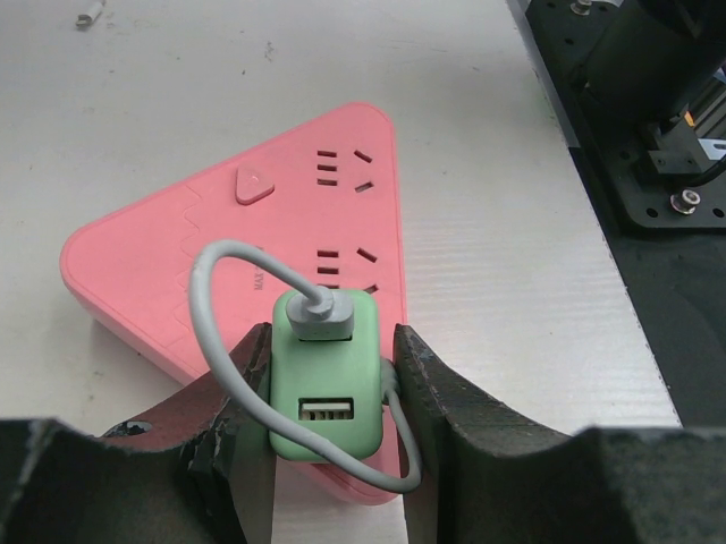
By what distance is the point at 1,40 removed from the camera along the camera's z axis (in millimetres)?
293

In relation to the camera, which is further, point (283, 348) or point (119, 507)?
point (283, 348)

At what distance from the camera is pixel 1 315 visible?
0.20 m

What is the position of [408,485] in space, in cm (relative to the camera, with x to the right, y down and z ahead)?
(0.9, 4.3, 9.9)

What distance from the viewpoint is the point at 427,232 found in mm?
249

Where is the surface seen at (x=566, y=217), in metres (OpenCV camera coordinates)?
(0.108, -0.029, 0.264)

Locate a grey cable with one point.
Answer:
(202, 306)

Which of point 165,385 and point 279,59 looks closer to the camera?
point 165,385

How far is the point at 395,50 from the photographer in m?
0.33

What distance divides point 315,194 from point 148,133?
132 millimetres

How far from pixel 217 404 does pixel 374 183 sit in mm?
130

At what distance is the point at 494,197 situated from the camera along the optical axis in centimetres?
26.6

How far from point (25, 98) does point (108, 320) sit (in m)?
0.19

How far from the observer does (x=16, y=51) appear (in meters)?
0.29

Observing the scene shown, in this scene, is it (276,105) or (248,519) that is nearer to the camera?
(248,519)

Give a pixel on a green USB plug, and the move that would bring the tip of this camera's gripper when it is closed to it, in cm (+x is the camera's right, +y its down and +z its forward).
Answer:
(326,380), offset (-0.2, 0.5, -3.4)

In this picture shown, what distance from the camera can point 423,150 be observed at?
27.9 cm

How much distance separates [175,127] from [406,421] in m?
0.23

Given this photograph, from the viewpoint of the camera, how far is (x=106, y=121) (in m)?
0.27
